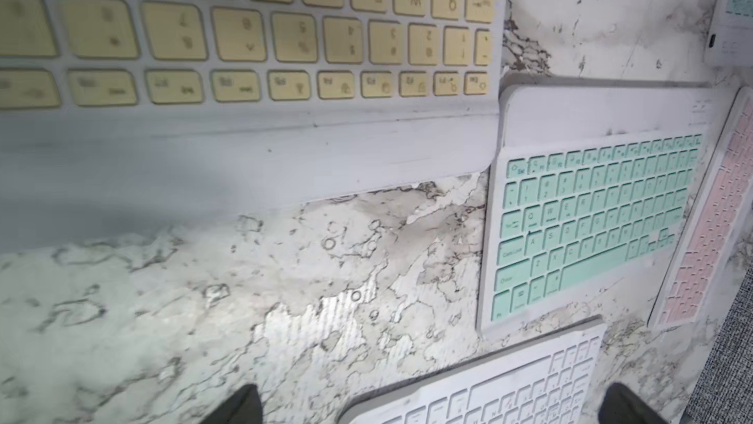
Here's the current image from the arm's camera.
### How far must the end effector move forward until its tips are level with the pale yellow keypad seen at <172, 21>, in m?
around 0.053 metres

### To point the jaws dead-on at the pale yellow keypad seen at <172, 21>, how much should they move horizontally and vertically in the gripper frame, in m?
left: 0.076 metres / up: 0.087 metres

